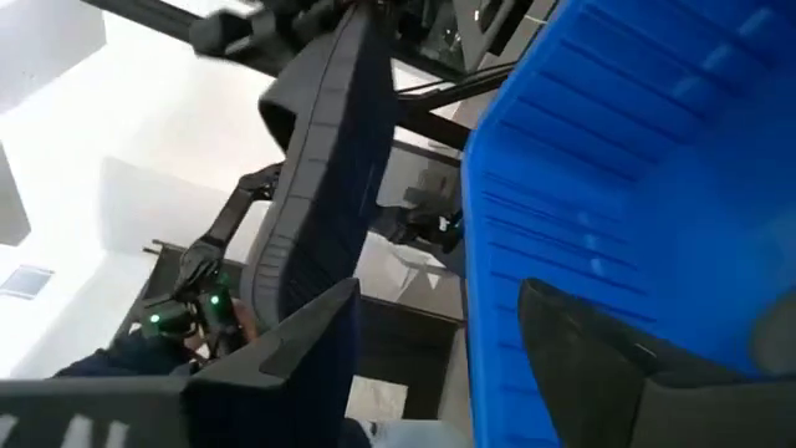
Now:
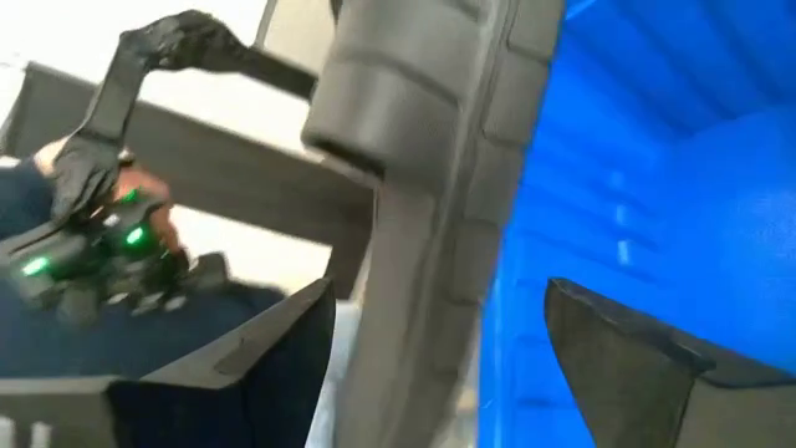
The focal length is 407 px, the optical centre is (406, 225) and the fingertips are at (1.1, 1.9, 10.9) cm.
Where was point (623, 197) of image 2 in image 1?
[594, 231]
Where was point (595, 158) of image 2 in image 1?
[563, 205]
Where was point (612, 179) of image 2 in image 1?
[582, 219]
